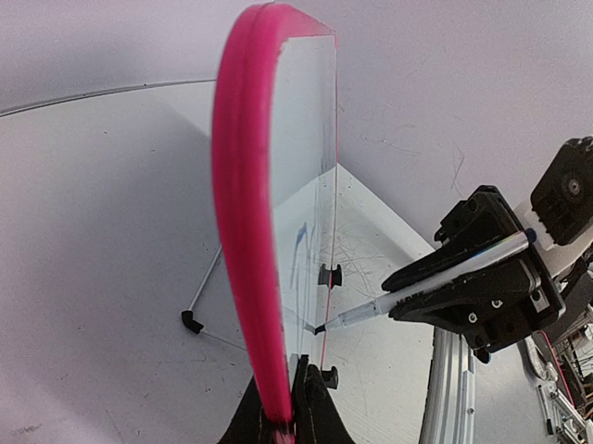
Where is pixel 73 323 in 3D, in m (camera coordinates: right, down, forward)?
(-0.189, 0.094, 0.222)

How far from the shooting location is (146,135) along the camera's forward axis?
45.8cm

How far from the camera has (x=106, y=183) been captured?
34.9cm

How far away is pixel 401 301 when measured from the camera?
0.479ft

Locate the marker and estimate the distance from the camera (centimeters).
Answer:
(451, 275), 14.3 centimeters

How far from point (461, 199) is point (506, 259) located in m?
0.646

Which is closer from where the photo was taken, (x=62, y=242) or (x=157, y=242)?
(x=62, y=242)

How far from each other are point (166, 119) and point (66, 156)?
215 millimetres

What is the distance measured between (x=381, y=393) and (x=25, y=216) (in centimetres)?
46.2

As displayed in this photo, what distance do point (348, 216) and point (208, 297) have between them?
36.6 centimetres

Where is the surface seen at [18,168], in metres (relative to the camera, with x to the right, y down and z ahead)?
(-0.324, -0.057, 0.278)

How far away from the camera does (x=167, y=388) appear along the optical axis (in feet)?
0.764

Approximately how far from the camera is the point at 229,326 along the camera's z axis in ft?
1.026

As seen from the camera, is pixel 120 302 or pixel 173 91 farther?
pixel 173 91

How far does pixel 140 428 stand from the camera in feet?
0.638

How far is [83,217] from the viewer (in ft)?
0.981

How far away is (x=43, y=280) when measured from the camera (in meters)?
0.228

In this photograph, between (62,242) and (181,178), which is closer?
(62,242)
